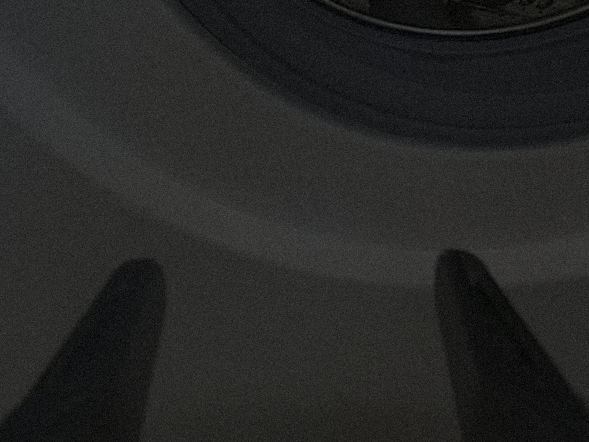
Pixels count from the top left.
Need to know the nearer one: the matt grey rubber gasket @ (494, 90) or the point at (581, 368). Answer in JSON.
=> {"value": "matt grey rubber gasket @ (494, 90)"}
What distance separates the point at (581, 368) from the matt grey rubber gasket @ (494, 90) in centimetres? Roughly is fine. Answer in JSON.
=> {"value_cm": 21}
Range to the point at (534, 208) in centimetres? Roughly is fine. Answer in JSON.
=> {"value_cm": 35}
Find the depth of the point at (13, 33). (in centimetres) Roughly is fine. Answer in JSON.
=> {"value_cm": 25}
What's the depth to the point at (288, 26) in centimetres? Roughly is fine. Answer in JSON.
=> {"value_cm": 27}
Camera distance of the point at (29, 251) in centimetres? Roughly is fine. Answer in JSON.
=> {"value_cm": 32}
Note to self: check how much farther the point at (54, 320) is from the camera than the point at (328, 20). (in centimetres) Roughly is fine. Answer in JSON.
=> {"value_cm": 6}
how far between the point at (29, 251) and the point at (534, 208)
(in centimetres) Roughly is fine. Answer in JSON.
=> {"value_cm": 24}
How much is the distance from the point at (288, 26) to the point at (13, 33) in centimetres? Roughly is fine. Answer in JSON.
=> {"value_cm": 10}
